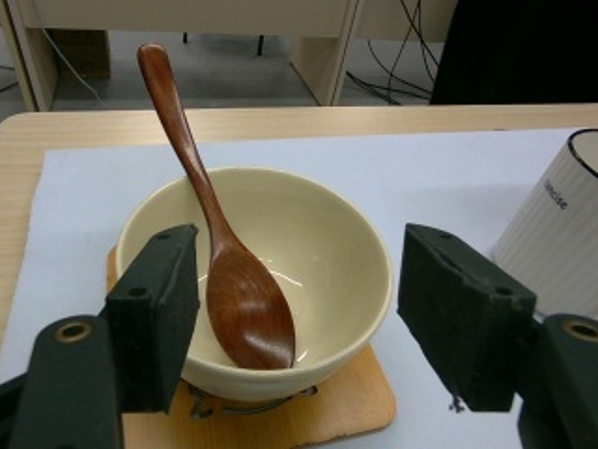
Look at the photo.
Can you tell how far the point at (548, 94) is from the camera?
144.0 centimeters
is the point at (98, 216) closer than 20 centimeters to the camera
Reply YES or NO.
NO
Compare the point at (230, 85) with the point at (455, 128): which one is closer to the camera?
the point at (455, 128)
What is the distance between the camera and the point at (387, 347)?
23.7 centimeters
If I'm looking through this camera, how far away is the point at (572, 257)?
24.1 centimeters
